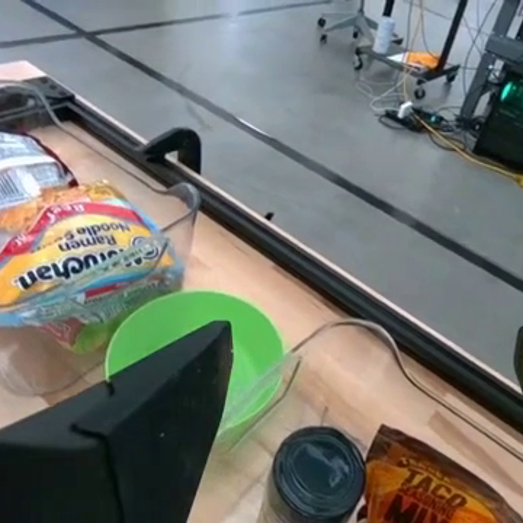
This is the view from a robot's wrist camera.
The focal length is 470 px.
Drawing a vertical divider line midway between the dark round lid at column 318, row 467 and the dark snack packet at column 422, row 487, which side of it is the dark round lid at column 318, row 467 on, left or right? Left
To drag the dark round lid at column 318, row 467 away from the dark snack packet at column 422, row 487, should I pull it rightward in the picture? No
